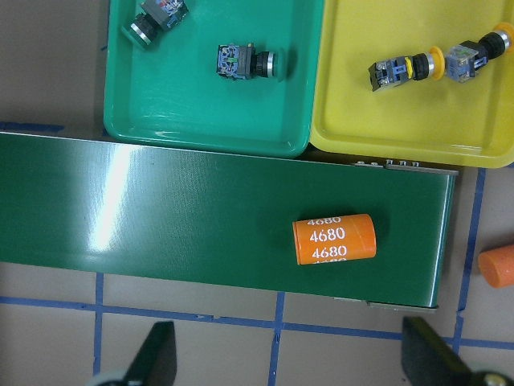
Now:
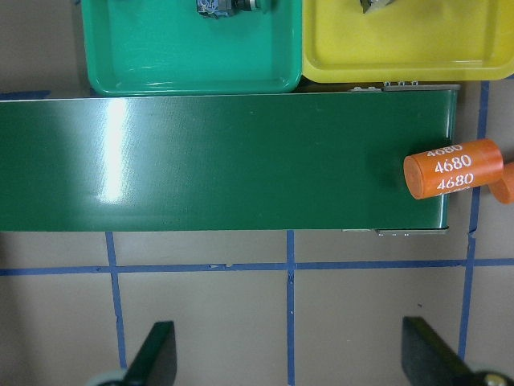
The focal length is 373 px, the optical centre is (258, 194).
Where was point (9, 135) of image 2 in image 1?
[17, 168]
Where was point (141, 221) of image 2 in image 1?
[135, 267]
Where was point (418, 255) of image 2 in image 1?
hidden
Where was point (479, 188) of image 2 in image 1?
[470, 269]
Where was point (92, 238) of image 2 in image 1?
[82, 276]
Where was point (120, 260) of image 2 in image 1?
[107, 300]
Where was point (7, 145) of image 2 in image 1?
[14, 178]
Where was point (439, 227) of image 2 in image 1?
[429, 305]
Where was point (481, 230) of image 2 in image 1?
[469, 310]
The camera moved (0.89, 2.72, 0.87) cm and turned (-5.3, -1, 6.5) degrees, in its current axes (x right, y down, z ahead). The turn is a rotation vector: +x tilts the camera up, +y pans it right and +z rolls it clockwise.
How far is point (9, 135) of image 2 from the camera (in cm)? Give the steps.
In image 1: (17, 168)
Lens distortion: small
Corrected for the turn = (17, 168) rotated by (5.3, 1, -6.5) degrees = (21, 161)
Disparity in y = 161 - 135 = 26 px
Pixels from centre = 161 - 194 = -33 px
Depth = (focal length * move down - pixels from centre * move ahead) / disparity = (373 * 2.72 - (-33) * 0.87) / 26 = (1014.56 - (-28.71)) / 26 = 1043.27 / 26 = 40.1 cm
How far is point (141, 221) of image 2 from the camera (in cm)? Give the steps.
In image 1: (135, 267)
Lens distortion: small
Corrected for the turn = (135, 267) rotated by (5.3, 1, -6.5) degrees = (151, 244)
Disparity in y = 244 - 221 = 23 px
Pixels from centre = 244 - 194 = 50 px
Depth = (focal length * move down - pixels from centre * move ahead) / disparity = (373 * 2.72 - 50 * 0.87) / 23 = (1014.56 - 43.5) / 23 = 971.06 / 23 = 42.2 cm
